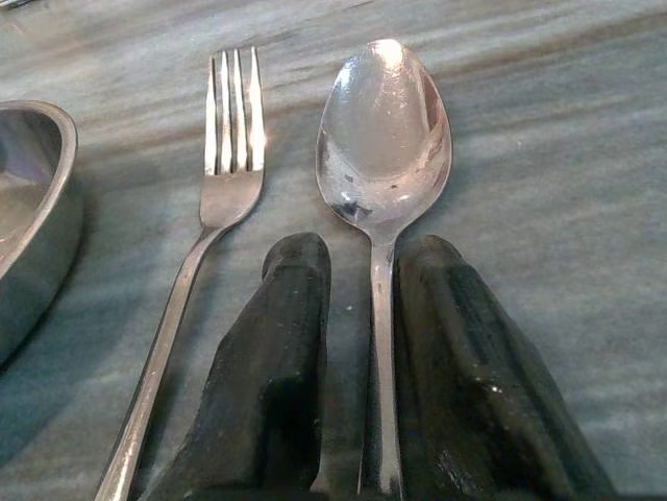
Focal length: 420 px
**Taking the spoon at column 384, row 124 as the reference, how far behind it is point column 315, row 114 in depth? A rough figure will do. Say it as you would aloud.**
twenty-nine millimetres

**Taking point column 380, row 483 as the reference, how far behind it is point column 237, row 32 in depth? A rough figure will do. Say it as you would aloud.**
one hundred fifty-eight millimetres

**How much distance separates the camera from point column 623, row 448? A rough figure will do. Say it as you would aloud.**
seventy millimetres

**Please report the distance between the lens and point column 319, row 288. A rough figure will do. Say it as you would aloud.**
eighty-six millimetres

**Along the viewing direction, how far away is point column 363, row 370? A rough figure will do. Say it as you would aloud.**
ninety-one millimetres

